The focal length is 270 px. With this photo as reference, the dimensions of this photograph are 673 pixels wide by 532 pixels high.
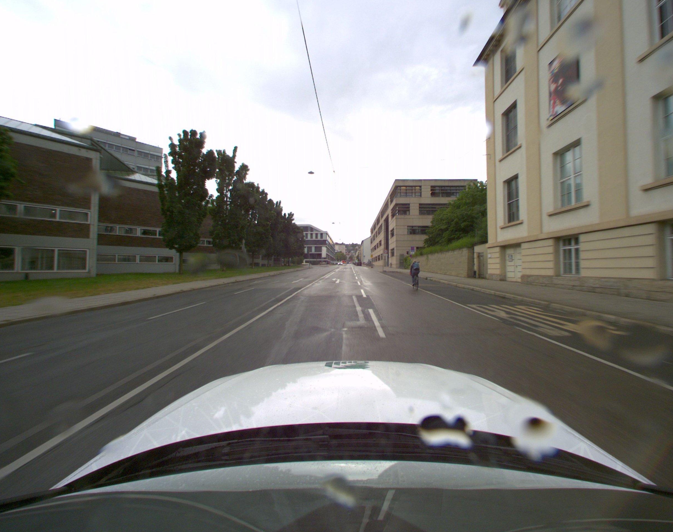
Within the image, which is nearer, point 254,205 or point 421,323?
point 421,323

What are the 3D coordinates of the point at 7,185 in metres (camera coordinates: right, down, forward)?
(-17.93, -4.37, 15.01)

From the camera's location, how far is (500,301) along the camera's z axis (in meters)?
10.3

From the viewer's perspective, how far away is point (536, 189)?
14.8m

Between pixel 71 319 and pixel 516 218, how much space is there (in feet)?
72.6

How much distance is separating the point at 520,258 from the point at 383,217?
57666mm

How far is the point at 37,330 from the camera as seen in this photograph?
6.77 metres

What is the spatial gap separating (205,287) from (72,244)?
38.8 ft

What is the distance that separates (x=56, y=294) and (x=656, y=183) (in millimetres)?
23445

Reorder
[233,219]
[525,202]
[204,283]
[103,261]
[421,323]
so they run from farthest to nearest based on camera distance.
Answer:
[233,219], [103,261], [204,283], [525,202], [421,323]

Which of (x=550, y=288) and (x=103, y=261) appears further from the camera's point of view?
(x=103, y=261)

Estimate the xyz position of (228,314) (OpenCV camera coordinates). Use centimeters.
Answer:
(-323, 142, 818)

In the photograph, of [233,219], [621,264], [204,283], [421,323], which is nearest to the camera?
[421,323]

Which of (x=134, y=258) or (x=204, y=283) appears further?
(x=134, y=258)

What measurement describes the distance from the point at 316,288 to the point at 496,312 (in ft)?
29.9

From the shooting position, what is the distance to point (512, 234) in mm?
17215

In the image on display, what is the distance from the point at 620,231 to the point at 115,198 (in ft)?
124

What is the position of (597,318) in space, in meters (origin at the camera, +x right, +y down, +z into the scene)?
(7.19, 1.42, 7.26)

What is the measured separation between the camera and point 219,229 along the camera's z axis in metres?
33.4

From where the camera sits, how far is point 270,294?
508 inches

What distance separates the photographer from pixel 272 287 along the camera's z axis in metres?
16.3

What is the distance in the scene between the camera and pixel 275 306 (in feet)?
30.3

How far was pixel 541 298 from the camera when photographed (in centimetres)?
1011
